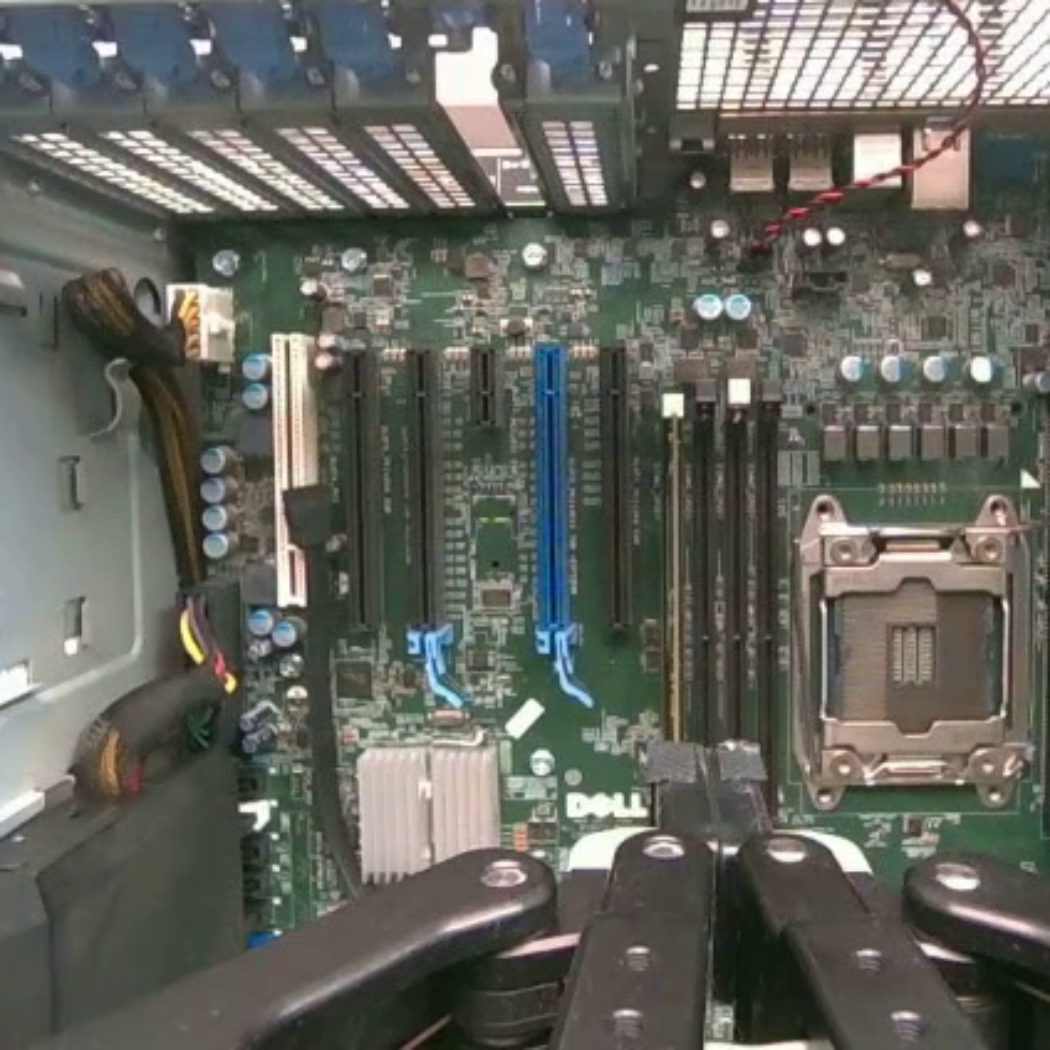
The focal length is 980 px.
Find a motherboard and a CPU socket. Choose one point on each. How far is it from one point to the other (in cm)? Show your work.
Motherboard: pixel (679, 474), depth ≈ 31.4 cm
CPU socket: pixel (910, 677), depth ≈ 31.6 cm
Offset in the image plane ≈ 10.0 cm
Depth offset = 31.6 − 31.4 = 0.2 cm
Straight-line distance = √(offset in the image plane² + depth offset²) = √(10.0² + 0.2²) = 10.0 cm
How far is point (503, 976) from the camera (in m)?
0.093
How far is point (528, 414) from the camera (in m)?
0.317
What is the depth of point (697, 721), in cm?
31.7
